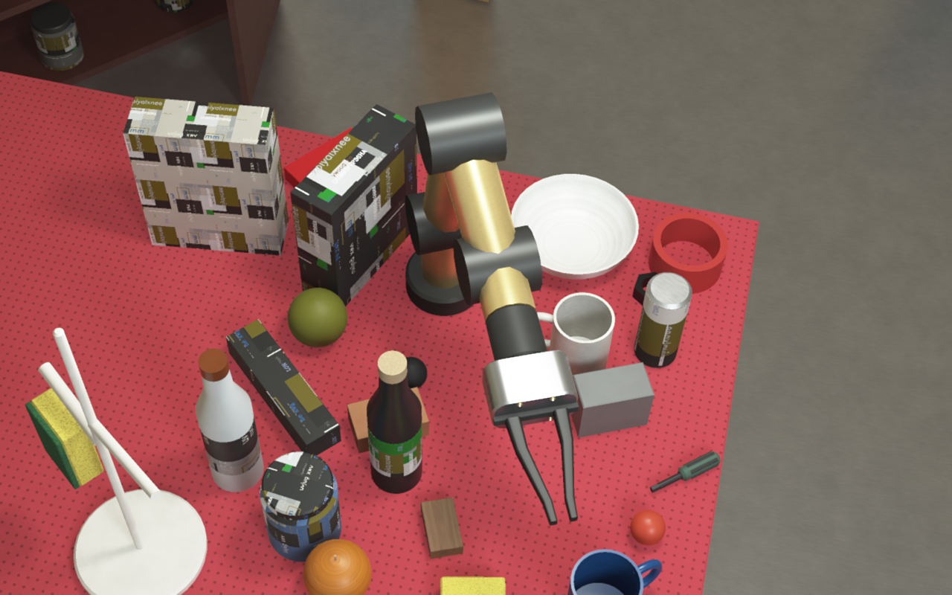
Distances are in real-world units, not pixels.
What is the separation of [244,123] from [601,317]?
0.48m

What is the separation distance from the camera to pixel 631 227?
1.82m

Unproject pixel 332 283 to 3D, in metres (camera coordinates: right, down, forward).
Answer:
(-0.175, -0.017, 1.722)

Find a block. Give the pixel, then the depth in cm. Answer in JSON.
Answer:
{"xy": [612, 399], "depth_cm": 162.1}

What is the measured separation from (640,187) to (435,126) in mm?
1316

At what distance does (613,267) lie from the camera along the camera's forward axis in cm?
176.9

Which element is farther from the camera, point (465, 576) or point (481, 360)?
point (481, 360)

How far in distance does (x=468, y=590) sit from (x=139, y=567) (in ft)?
1.19

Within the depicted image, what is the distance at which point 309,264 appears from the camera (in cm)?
172.3

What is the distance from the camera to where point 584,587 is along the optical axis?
1.56 m

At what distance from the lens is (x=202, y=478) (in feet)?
5.34

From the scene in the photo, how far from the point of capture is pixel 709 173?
2730 mm

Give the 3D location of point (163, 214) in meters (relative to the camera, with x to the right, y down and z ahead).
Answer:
(-0.392, -0.104, 1.767)

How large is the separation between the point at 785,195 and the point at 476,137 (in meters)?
1.39

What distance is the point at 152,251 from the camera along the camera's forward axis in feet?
5.96

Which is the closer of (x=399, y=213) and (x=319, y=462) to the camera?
(x=319, y=462)

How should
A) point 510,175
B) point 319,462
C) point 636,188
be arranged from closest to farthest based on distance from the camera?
point 319,462 < point 510,175 < point 636,188

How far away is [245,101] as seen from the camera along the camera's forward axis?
277.8 centimetres
